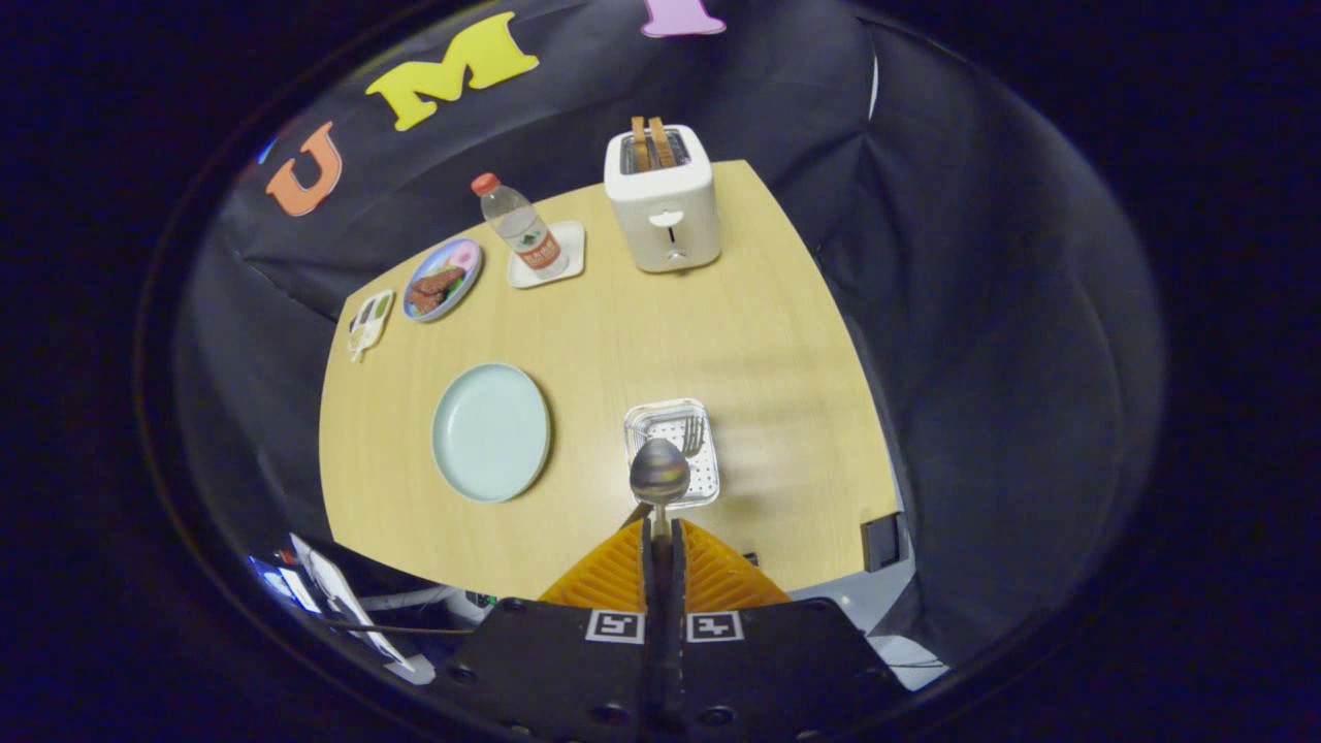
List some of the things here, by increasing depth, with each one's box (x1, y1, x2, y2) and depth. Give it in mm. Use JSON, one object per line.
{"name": "white toaster", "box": [604, 125, 720, 272], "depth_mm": 324}
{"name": "plastic bottle", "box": [471, 173, 568, 279], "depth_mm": 331}
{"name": "light green plate", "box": [431, 363, 550, 503], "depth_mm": 401}
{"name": "brown meat", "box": [411, 266, 464, 295], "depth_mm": 486}
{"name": "small white tray", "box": [507, 221, 585, 289], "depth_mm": 508}
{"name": "blue plate", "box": [400, 238, 483, 322], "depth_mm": 525}

